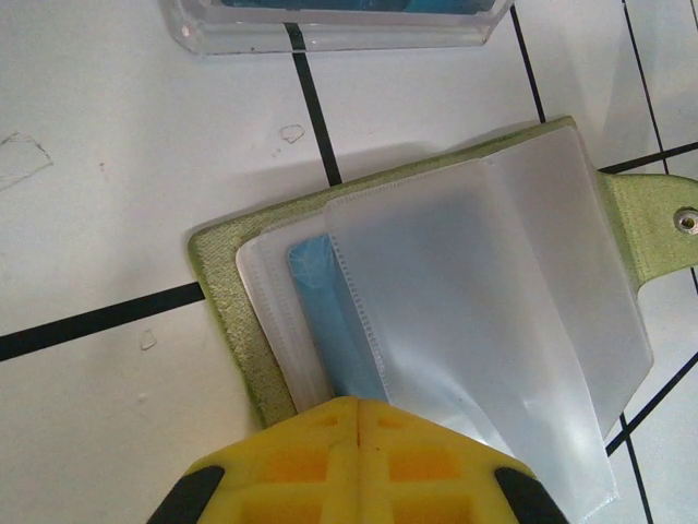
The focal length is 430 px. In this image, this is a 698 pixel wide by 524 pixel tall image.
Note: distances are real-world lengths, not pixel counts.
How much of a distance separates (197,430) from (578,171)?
149mm

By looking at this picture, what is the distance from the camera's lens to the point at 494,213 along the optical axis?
0.12 meters

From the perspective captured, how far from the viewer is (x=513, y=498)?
0.06 metres

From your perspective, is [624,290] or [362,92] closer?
[362,92]

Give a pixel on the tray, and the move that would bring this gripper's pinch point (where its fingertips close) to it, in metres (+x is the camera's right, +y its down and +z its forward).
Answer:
[218, 38], offset (-0.030, -0.084, 0.000)

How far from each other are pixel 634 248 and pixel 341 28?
0.15m

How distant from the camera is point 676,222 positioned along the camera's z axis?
0.534 ft

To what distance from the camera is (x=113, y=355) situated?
0.256 ft

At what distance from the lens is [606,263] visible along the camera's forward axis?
157 millimetres

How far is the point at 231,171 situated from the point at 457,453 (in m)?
0.07

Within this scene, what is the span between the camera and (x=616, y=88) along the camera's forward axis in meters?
0.20

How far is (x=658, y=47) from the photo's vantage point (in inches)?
9.07

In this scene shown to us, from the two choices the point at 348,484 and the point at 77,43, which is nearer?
the point at 348,484

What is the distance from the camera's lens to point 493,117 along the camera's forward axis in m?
0.15

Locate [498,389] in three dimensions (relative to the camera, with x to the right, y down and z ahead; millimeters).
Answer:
(39, 32, 110)

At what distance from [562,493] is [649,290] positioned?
11.8 cm

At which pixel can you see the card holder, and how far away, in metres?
(224, 286), 0.089 metres

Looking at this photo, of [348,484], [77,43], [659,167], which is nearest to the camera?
[348,484]

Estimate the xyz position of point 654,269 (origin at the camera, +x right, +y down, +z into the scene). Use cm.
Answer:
(12.6, 0.2, 17.5)
